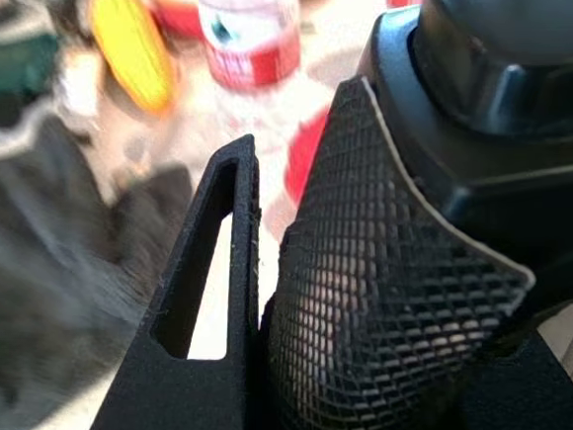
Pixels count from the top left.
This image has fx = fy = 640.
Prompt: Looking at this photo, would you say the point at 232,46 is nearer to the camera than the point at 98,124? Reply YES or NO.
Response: YES

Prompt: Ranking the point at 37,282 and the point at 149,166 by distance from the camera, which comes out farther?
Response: the point at 149,166

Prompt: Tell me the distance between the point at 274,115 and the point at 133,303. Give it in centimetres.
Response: 16.7 cm

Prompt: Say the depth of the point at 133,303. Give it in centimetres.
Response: 34.6 cm

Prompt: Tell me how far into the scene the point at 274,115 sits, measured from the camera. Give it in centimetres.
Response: 44.0 cm

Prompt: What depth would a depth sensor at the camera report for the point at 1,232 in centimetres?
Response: 39.2 cm

